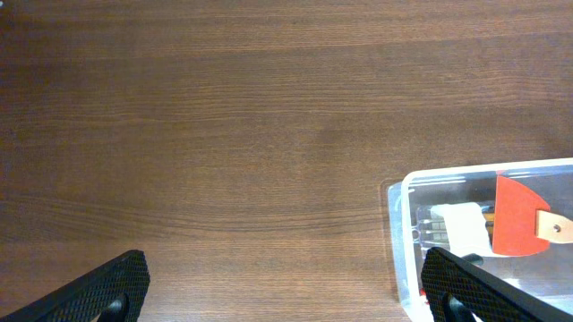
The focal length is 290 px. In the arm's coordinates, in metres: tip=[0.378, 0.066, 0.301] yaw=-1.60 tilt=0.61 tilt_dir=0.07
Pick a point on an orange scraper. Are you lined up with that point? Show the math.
Orange scraper: at (528, 227)
Going straight down, the gripper lands at: (301, 220)
Error right in the image ≈ 0.280 m
Error up in the image ≈ -0.004 m
Image right, in the arm's axes = (cos(yaw), sin(yaw)) = (cos(-1.60), sin(-1.60)) = (-0.029, -1.000)
Image up, in the arm's axes = (-sin(yaw), cos(yaw)) = (1.000, -0.029)
Move = error right * image right + error up * image up = 0.280 * (-0.029, -1.000) + (-0.004) * (1.000, -0.029) = (-0.012, -0.280) m
New position = tip + move = (0.378, 0.066) + (-0.012, -0.280) = (0.366, -0.214) m
Length of the move = sqrt((-0.012)^2 + (-0.280)^2) = 0.280 m
Lined up (within 0.02 m)? 0.280 >= 0.02, so no
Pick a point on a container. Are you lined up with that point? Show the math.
Container: at (538, 273)
Going straight down, the gripper lands at: (301, 220)
Error right in the image ≈ 0.310 m
Error up in the image ≈ -0.064 m
Image right, in the arm's axes = (cos(yaw), sin(yaw)) = (cos(-1.60), sin(-1.60)) = (-0.029, -1.000)
Image up, in the arm's axes = (-sin(yaw), cos(yaw)) = (1.000, -0.029)
Move = error right * image right + error up * image up = 0.310 * (-0.029, -1.000) + (-0.064) * (1.000, -0.029) = (-0.073, -0.308) m
New position = tip + move = (0.378, 0.066) + (-0.073, -0.308) = (0.305, -0.242) m
Length of the move = sqrt((-0.073)^2 + (-0.308)^2) = 0.317 m
Lined up (within 0.02 m)? 0.317 >= 0.02, so no
